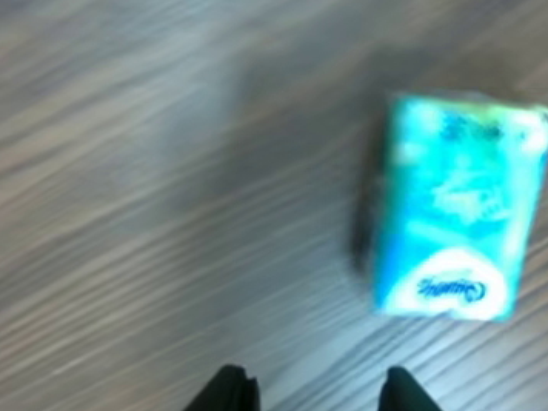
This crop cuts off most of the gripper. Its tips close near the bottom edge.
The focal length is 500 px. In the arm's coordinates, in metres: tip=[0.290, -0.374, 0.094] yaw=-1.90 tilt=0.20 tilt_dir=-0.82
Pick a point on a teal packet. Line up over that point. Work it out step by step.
Teal packet: at (468, 145)
Spot straight below the gripper: (281, 234)
Error right in the picture ≈ 0.057 m
Error up in the picture ≈ 0.037 m
Picture right, in the arm's axes = (cos(yaw), sin(yaw)) = (cos(-1.90), sin(-1.90)) = (-0.323, -0.946)
Picture up, in the arm's axes = (-sin(yaw), cos(yaw)) = (0.946, -0.323)
Move = error right × picture right + error up × picture up = 0.057 × (-0.323, -0.946) + 0.037 × (0.946, -0.323) = (0.017, -0.066) m
New position = tip + move = (0.290, -0.374) + (0.017, -0.066) = (0.307, -0.440) m
Distance to move = √(0.017² + (-0.066)²) = 0.068 m
Lined up to begin with (within 0.02 m)? 0.068 ≥ 0.02, so no
